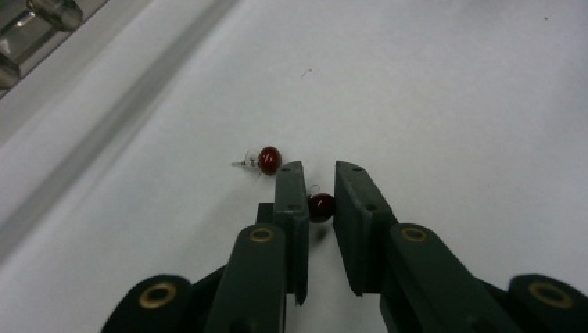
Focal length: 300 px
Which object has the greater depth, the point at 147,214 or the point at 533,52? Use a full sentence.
Comparing the point at 147,214 with the point at 533,52, the object at greater depth is the point at 533,52.
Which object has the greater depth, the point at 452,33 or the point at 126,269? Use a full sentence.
Comparing the point at 452,33 with the point at 126,269, the object at greater depth is the point at 452,33.
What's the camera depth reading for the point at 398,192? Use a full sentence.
Judging by eye, the point at 398,192 is 0.123 metres from the camera.
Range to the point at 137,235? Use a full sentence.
From the viewpoint of this photo, the point at 137,235 is 0.114 metres away.
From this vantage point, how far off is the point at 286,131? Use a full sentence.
The range from the camera to the point at 286,131 is 0.130 metres.
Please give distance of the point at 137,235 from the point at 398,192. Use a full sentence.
The distance of the point at 137,235 from the point at 398,192 is about 0.104 metres.
